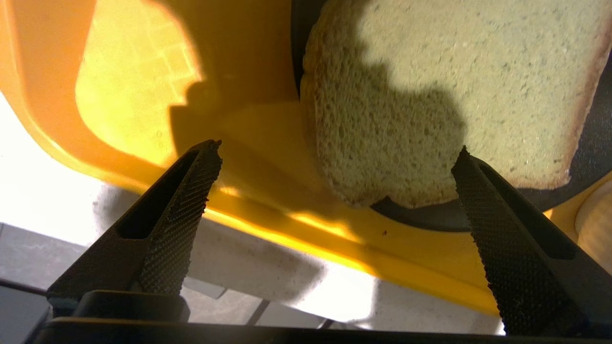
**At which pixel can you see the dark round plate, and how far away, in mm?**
(430,215), 158 mm

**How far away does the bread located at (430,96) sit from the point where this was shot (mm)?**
roughly 129 mm

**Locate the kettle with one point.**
no kettle in this image

